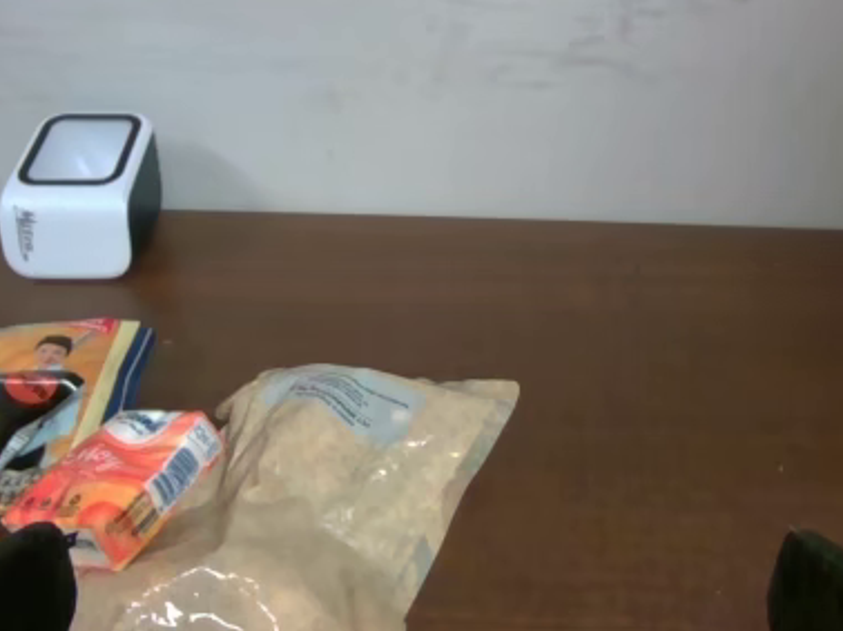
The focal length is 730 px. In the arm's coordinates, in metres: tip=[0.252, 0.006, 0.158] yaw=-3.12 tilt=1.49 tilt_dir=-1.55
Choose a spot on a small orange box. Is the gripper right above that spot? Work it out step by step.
Small orange box: pixel (105, 493)
Where the gripper would land: below the image
Error right in the image ≈ -0.119 m
Error up in the image ≈ 0.137 m
Image right, in the arm's axes = (cos(yaw), sin(yaw)) = (cos(-3.12), sin(-3.12)) = (-1.000, -0.022)
Image up, in the arm's axes = (-sin(yaw), cos(yaw)) = (0.022, -1.000)
Move = error right × image right + error up × image up = -0.119 × (-1.000, -0.022) + 0.137 × (0.022, -1.000) = (0.122, -0.134) m
Goal = tip + move = (0.252, 0.006) + (0.122, -0.134) = (0.374, -0.128) m
Length of the move = √(0.122² + (-0.134)²) = 0.181 m
Lined up (within 0.02 m)? 0.181 ≥ 0.02, so no
